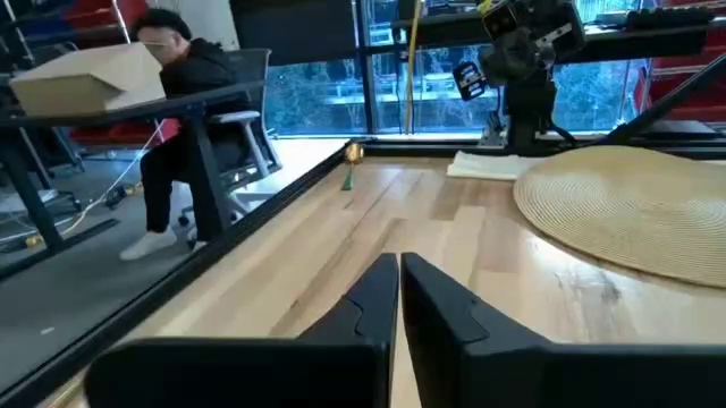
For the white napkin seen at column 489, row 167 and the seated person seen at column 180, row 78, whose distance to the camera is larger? The seated person.
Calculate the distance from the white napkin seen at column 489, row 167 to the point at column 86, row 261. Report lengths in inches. 88.5 inches.
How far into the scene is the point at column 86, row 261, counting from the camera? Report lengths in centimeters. 199.9 centimeters.
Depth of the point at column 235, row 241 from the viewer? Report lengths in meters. 0.498 meters.
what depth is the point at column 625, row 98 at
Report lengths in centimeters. 235.5 centimeters.
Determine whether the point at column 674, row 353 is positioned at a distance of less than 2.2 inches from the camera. Yes.
